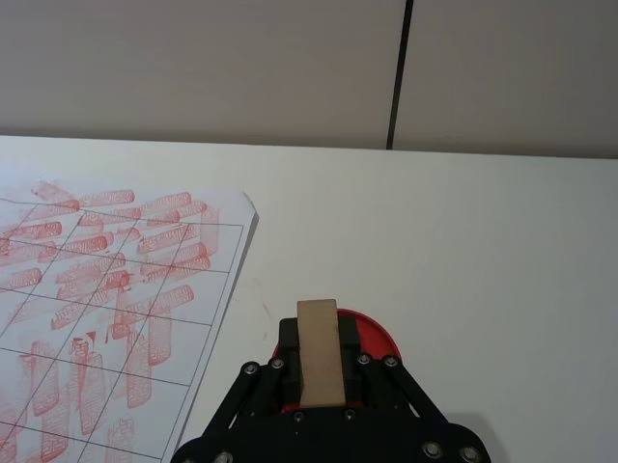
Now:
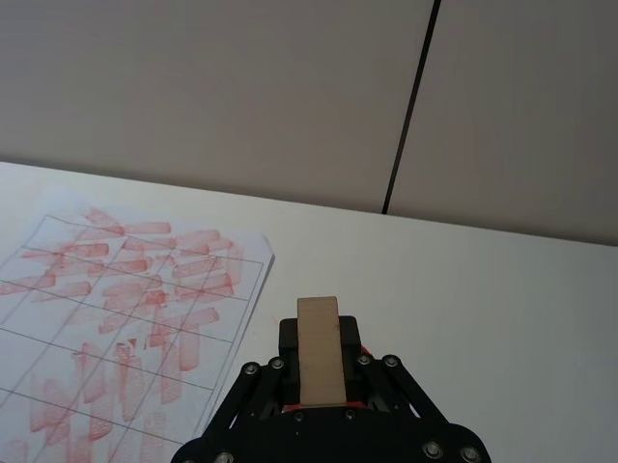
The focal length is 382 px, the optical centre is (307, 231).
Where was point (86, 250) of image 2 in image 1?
[35, 231]
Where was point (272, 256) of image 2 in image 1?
[255, 215]
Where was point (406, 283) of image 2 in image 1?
[421, 232]
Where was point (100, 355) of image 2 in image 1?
[53, 355]
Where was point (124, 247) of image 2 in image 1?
[79, 224]
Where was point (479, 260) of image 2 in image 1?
[512, 196]
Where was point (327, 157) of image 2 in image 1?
[311, 87]
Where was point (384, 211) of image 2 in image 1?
[389, 146]
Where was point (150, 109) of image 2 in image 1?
[86, 52]
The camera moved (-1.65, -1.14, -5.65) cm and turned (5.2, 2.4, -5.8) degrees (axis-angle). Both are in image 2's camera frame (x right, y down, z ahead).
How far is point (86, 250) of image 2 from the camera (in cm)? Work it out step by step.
Match in image 1: (35, 231)
Lens distortion: small
Without the rotation = (35, 231) rotated by (-5.2, -2.4, 5.8) degrees = (10, 237)
Parallax in x = 10 - 86 = -76 px
Pixels from centre = 10 - 307 = -297 px
Depth = (focal length * move right - pixels from centre * move ahead) / parallax = (382 * (-1.65) - (-297) * (-5.65)) / (-76) = (-630.3 - 1678.05) / (-76) = -2308.35 / (-76) = 30.4 cm
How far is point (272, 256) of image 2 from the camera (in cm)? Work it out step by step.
Match in image 1: (255, 215)
Lens distortion: small
Without the rotation = (255, 215) rotated by (-5.2, -2.4, 5.8) degrees = (239, 244)
Parallax in x = 239 - 272 = -33 px
Pixels from centre = 239 - 307 = -68 px
Depth = (focal length * move right - pixels from centre * move ahead) / parallax = (382 * (-1.65) - (-68) * (-5.65)) / (-33) = (-630.3 - 384.2) / (-33) = -1014.5 / (-33) = 30.7 cm
